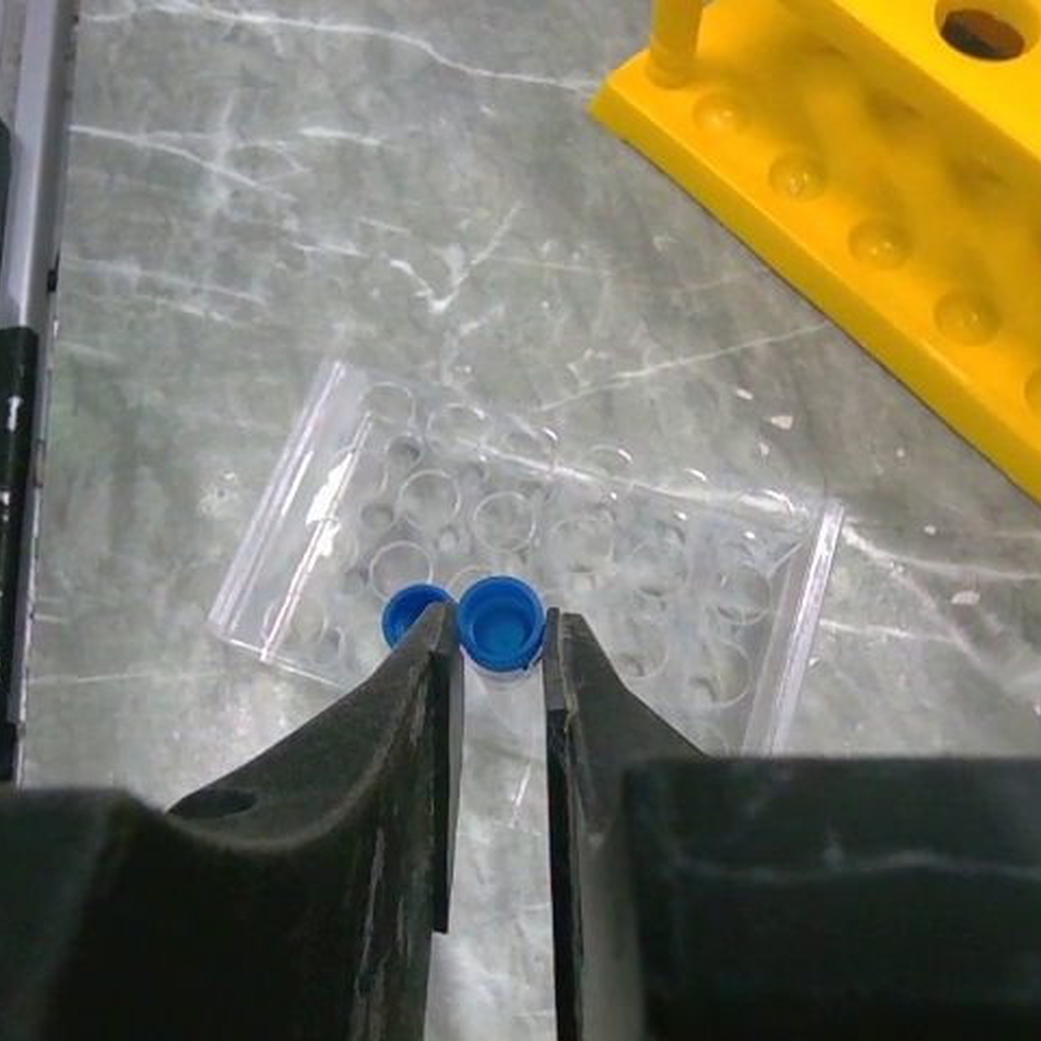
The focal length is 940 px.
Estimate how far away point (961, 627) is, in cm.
24.2
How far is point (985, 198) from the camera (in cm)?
26.7
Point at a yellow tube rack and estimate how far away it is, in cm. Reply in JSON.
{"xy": [998, 265], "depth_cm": 26.1}
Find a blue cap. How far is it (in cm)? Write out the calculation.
Pixel: (499, 606)
Edge pixels: (500, 577), (500, 671)
Apparent span = 671 - 577 = 94 px
Real span: about 1.3 cm
Depth = focal length * real span / apparent span = 940 * 1.3 / 94 = 13.0 cm
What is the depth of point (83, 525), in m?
0.263
